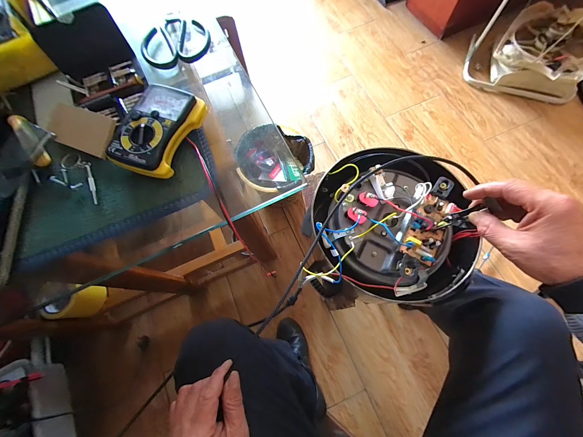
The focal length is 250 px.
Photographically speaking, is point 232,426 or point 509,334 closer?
point 232,426

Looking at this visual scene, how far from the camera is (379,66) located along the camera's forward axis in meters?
1.237

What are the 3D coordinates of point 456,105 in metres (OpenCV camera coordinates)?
(0.762, -0.521, 1.137)

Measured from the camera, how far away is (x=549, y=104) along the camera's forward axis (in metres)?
1.091

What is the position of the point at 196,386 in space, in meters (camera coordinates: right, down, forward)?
(-0.115, 0.205, 0.299)

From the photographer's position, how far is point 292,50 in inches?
53.79

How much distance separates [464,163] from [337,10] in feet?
3.751

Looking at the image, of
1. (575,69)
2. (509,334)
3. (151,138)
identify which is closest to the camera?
(151,138)

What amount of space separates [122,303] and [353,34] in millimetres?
1654

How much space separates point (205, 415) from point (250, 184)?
62.1 cm

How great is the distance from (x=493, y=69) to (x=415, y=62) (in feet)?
1.121

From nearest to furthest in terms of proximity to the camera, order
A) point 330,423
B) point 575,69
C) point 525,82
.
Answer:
point 330,423, point 575,69, point 525,82

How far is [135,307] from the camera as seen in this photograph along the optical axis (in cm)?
85.2

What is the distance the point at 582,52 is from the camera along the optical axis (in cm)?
101.7

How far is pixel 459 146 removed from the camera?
41.52 inches

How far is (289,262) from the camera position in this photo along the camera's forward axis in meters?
0.945

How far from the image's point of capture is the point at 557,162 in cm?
100.3

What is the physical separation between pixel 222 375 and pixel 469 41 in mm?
1724

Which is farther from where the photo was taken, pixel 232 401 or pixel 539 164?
pixel 539 164

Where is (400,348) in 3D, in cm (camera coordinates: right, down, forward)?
(36.2, 43.2, 81.6)

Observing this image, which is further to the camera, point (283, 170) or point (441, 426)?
point (283, 170)

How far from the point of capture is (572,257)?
236 millimetres

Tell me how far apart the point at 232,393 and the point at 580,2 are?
2029 mm
